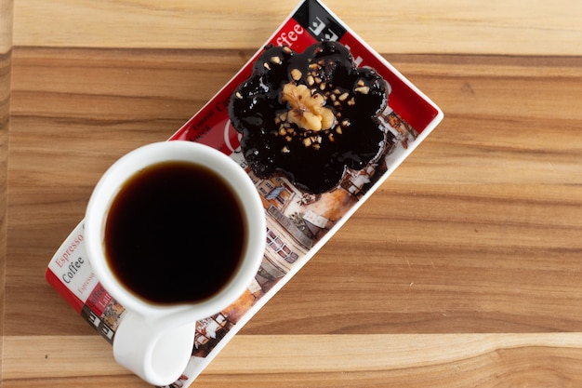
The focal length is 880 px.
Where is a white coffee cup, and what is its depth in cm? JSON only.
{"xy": [173, 323], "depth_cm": 40.2}
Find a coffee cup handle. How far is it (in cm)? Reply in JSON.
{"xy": [153, 348], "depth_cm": 40.8}
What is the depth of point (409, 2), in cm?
49.2
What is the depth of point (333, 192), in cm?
46.3
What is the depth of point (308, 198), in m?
0.465
